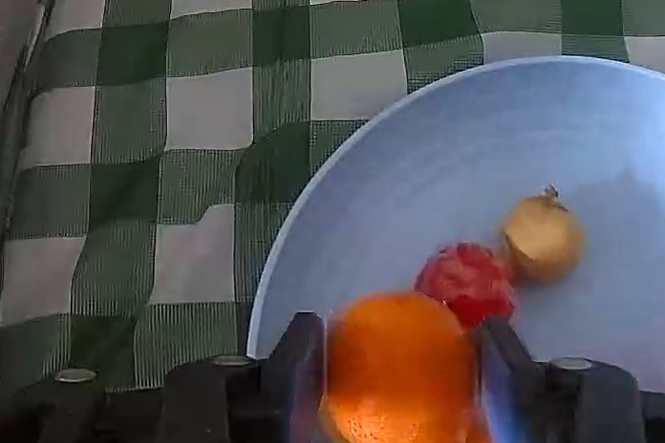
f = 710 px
Seen from the camera, does reaching the golden fruit at pixel (541, 237) from its right put the hand between the blurred orange at pixel (399, 372) and the golden fruit at pixel (541, 237)?
no
Suppose a lens blur is added that grows stronger with distance from the camera. Which of the blurred orange at pixel (399, 372) or the golden fruit at pixel (541, 237) would be more blurred?
the golden fruit
Splitting the image down the middle and listing items per half, on which half's list, left or right, does the golden fruit at pixel (541, 237) not appear?
left
A robot must accept the correct claim about distance to the camera. Which does it accept: the blurred orange at pixel (399, 372) is nearer or the red wrapped fruit at pixel (468, 280) is nearer?
the blurred orange is nearer
